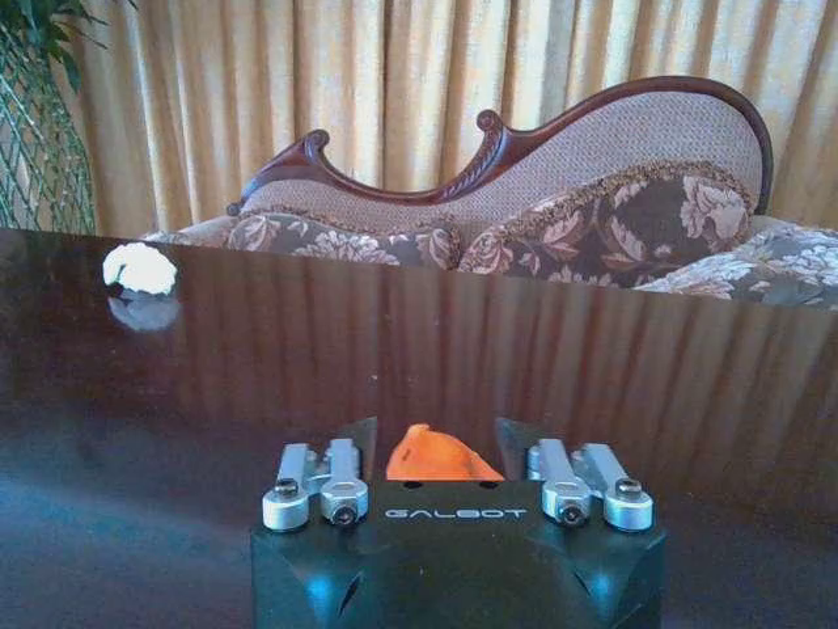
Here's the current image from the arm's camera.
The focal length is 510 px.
**Question:** width of the small white scrap seen at (135,265) in m? Format: JSON
**Answer:** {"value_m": 0.039}

**Question:** Sanity check: how long is the small white scrap seen at (135,265) really in m? Format: JSON
**Answer:** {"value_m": 0.056}

**Question:** The small white scrap seen at (135,265) — depth in m? Format: JSON
**Answer:** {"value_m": 0.423}

